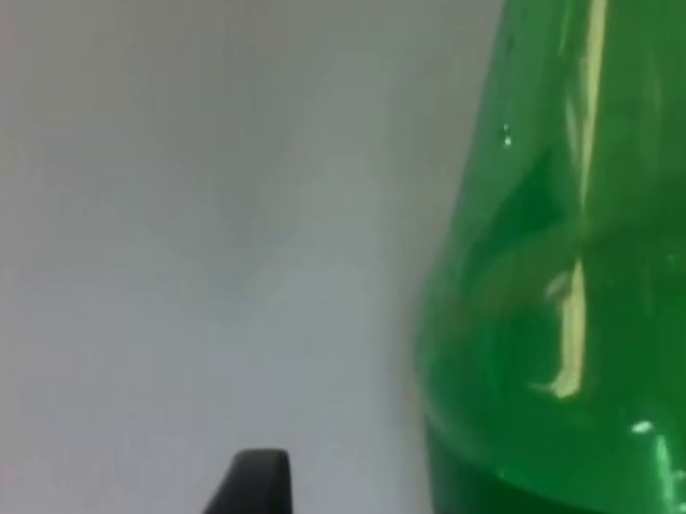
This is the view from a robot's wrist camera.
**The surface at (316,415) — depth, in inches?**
6.5 inches

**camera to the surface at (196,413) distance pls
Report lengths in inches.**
6.5 inches

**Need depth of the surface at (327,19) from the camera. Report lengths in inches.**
5.7 inches

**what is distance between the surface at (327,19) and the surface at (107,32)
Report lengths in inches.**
1.2 inches

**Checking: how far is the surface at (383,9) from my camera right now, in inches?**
5.7 inches

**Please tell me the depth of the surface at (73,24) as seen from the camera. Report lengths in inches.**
5.7 inches

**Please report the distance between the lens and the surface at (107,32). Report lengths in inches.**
5.7 inches

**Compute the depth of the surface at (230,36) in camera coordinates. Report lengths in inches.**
5.7 inches

